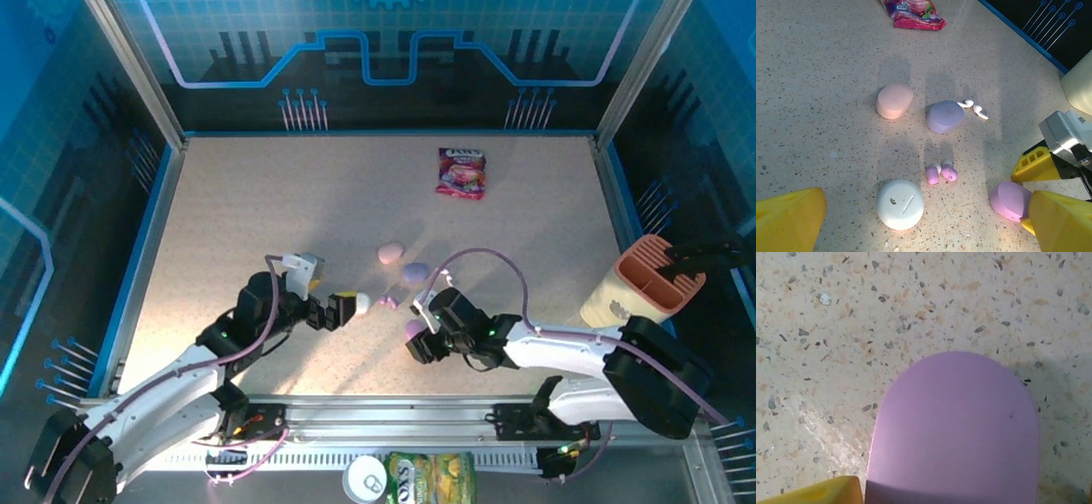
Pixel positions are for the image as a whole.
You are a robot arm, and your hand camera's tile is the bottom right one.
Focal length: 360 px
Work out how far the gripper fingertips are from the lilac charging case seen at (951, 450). Distance is 1.8 cm.
